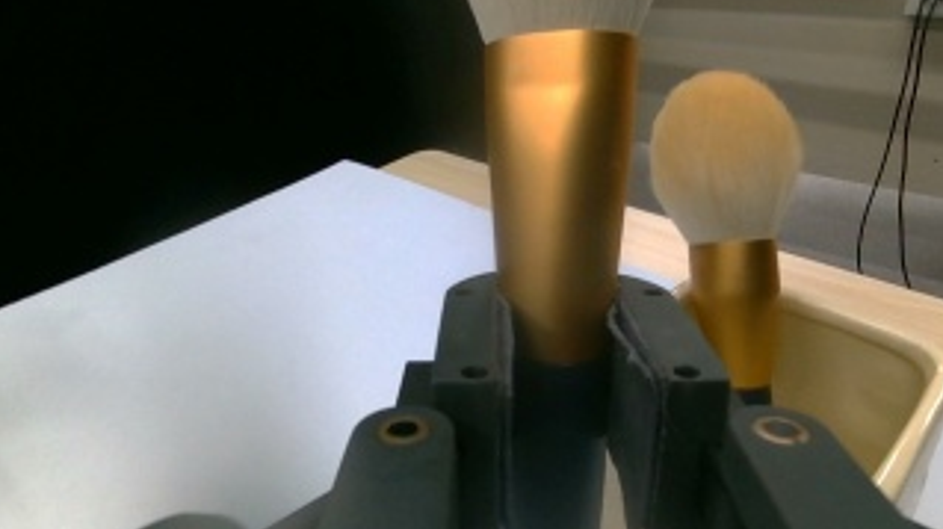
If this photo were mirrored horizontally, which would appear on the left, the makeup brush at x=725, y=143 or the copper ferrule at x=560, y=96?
the makeup brush
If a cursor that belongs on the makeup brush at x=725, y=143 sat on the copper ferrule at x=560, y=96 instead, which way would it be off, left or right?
left
